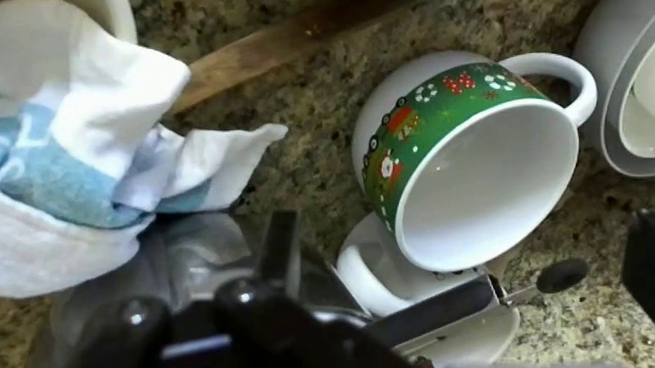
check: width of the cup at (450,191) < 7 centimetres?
No.
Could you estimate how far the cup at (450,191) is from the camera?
Approximately 39.3 centimetres.
